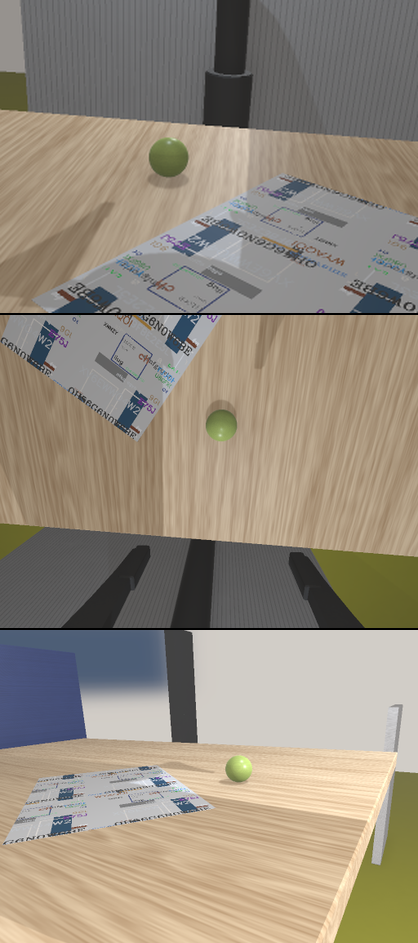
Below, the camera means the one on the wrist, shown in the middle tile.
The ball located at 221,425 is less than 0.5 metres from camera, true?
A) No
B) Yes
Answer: B
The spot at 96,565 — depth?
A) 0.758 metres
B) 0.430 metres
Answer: A
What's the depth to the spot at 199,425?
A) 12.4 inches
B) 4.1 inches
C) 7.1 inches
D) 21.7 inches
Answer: A
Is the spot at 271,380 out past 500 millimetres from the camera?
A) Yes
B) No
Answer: B
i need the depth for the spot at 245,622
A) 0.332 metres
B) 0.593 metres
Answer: B
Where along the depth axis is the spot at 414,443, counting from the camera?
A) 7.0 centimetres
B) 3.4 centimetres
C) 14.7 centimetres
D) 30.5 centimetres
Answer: D
